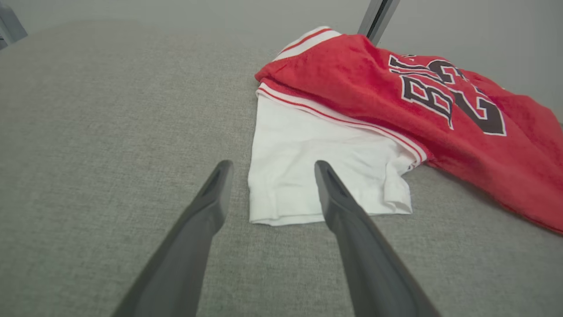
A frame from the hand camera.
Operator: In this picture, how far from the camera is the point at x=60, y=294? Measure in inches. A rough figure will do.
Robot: 4 in
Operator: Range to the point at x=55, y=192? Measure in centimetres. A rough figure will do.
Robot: 13 cm
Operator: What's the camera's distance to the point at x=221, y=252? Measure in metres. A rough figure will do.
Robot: 0.13 m
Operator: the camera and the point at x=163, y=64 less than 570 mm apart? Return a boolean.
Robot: true
